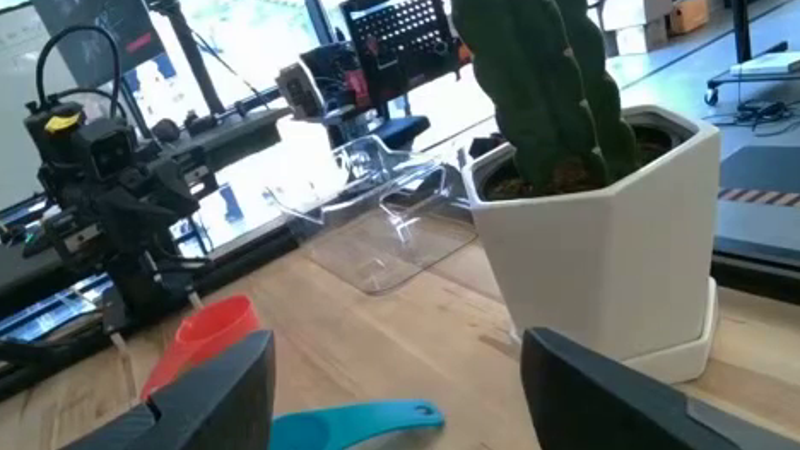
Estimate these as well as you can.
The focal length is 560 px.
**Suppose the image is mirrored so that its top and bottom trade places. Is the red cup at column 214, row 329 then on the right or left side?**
left

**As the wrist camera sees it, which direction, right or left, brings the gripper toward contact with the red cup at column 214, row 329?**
left

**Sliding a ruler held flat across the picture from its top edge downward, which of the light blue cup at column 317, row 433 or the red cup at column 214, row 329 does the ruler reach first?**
the red cup

